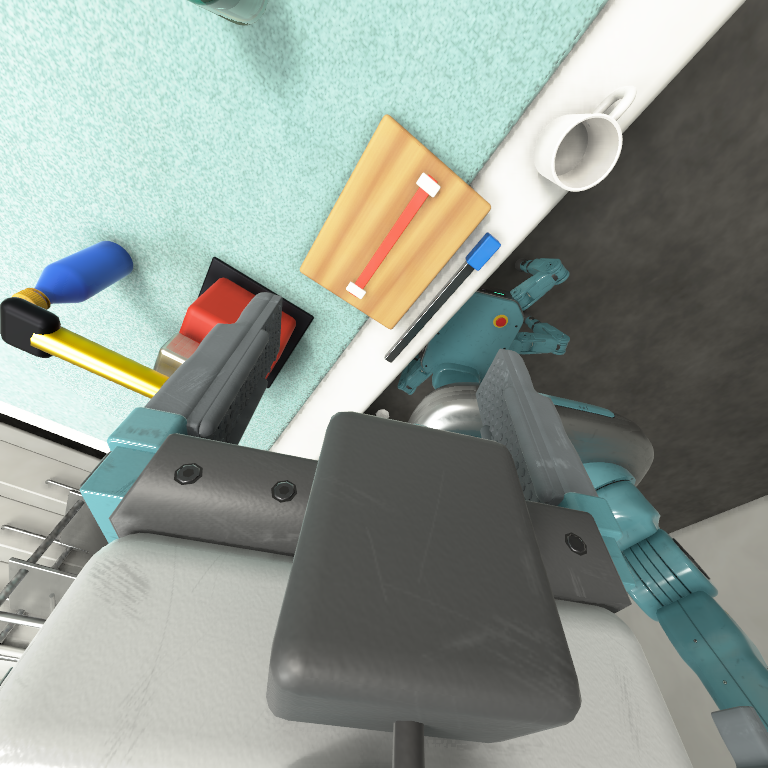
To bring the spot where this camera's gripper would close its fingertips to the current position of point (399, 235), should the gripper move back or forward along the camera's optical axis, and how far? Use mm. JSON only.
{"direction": "forward", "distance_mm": 341}

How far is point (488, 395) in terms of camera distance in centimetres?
15.3

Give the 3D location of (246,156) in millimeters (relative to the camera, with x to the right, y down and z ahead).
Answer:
(-183, -303, 464)

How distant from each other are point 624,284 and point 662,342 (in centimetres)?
35.9

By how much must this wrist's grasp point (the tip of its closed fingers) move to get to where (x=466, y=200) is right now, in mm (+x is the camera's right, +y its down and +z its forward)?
(110, -231, 312)

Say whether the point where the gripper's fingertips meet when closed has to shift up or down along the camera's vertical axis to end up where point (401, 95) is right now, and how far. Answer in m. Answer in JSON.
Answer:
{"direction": "up", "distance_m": 0.329}

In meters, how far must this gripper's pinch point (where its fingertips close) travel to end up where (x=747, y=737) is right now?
0.35

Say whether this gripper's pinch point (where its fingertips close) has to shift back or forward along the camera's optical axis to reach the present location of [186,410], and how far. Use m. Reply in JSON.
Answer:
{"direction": "back", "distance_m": 0.070}

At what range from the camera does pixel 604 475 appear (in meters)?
0.64

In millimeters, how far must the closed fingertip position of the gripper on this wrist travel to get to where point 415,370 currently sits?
1182

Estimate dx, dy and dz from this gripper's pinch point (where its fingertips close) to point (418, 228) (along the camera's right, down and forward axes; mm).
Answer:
(48, -205, 337)

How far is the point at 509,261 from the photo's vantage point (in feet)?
4.24

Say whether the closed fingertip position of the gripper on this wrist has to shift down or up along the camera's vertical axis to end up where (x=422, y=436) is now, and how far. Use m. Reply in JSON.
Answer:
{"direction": "down", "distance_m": 0.024}

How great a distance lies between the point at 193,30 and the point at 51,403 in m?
0.79

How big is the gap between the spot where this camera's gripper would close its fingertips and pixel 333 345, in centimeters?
49.7

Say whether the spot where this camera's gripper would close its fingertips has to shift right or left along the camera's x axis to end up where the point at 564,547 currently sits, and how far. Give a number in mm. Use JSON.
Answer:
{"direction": "right", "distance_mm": 36}

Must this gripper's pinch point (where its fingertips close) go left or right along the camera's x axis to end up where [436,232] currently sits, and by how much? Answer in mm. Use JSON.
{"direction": "right", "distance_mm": 73}

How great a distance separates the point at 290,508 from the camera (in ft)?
0.21

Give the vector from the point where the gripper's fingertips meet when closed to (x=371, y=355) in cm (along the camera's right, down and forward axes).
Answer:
(-2.6, -4.0, 52.5)

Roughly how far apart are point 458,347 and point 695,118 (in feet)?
3.06
